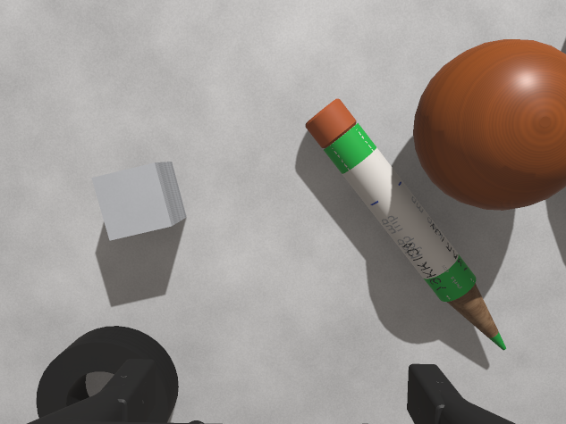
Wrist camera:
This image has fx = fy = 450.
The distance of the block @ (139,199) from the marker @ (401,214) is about 107 mm.
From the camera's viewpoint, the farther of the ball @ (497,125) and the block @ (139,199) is the block.
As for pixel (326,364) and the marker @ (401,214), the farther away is pixel (326,364).
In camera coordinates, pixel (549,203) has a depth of 206 mm.
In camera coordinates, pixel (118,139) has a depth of 206 mm.
